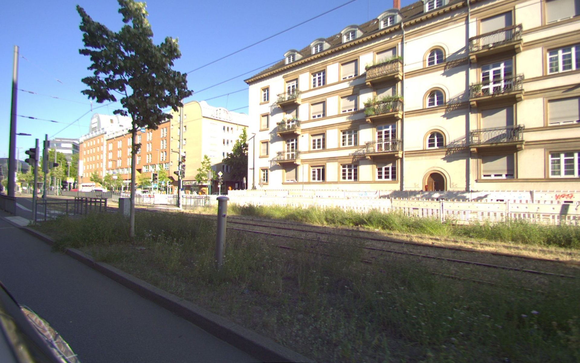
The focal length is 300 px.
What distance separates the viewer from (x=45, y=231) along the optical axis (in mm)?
9319

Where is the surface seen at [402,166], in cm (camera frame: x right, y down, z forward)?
(959, -113, 2477)

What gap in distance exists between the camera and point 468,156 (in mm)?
21616

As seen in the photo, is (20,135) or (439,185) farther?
(439,185)

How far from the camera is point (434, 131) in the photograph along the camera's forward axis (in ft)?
76.0

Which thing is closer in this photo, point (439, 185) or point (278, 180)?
point (439, 185)

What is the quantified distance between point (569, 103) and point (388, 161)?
11.6 metres

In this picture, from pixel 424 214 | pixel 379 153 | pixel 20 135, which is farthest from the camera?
pixel 379 153

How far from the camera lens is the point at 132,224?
9088 mm

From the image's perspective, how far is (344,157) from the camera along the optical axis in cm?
2843

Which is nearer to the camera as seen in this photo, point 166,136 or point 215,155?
point 215,155

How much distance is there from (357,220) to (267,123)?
2560cm

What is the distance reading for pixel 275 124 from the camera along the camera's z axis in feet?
114

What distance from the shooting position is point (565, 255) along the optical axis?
746 centimetres

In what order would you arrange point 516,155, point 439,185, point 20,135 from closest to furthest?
point 20,135 < point 516,155 < point 439,185

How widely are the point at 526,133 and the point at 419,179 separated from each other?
23.6ft

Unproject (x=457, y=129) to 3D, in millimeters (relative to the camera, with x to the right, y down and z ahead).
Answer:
(12636, -3653, 22097)

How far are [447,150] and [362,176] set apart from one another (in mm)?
7212

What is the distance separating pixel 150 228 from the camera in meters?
8.70

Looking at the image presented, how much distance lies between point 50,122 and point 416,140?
85.8 ft

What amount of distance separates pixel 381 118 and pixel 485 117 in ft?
24.2

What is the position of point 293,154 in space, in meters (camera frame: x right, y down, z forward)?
(0.85, -2.77, 32.88)

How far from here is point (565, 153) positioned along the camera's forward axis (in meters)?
18.4
